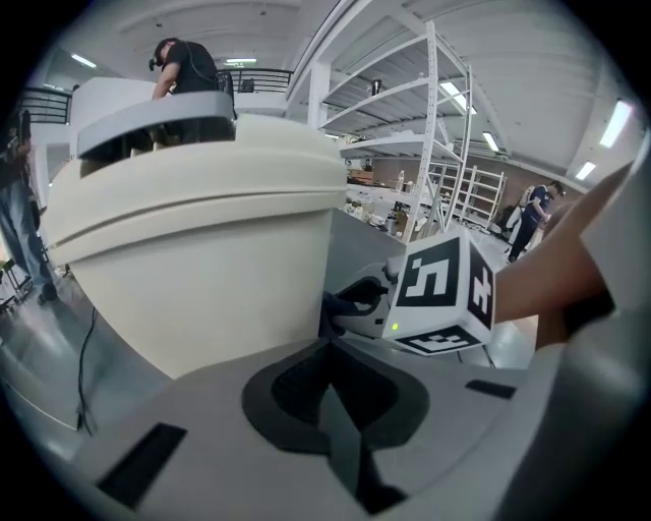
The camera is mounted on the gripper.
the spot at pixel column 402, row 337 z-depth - 9 cm
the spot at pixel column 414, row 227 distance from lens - 115 cm
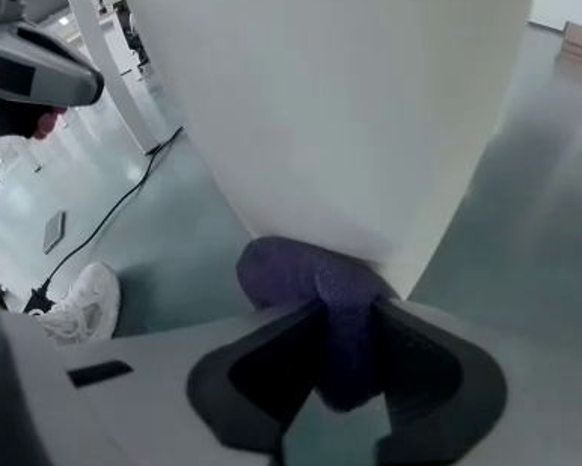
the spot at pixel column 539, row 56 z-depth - 63 cm
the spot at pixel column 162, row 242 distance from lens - 42 cm
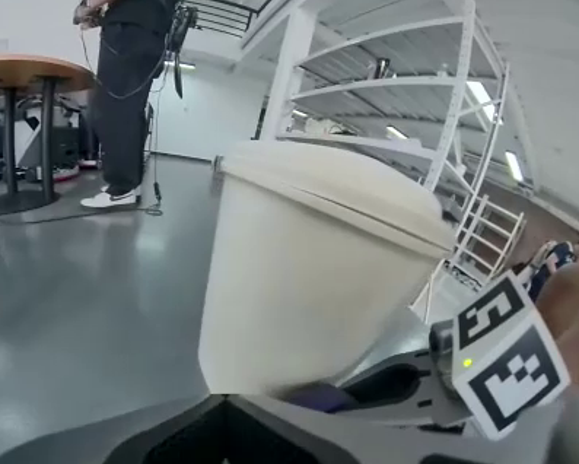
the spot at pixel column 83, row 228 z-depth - 70 cm
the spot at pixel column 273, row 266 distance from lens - 20 cm
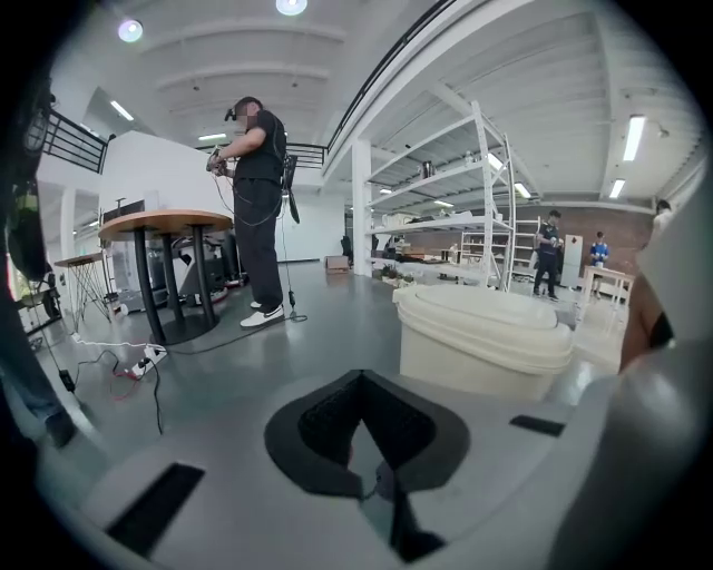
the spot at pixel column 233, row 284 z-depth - 211 cm
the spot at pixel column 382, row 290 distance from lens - 199 cm
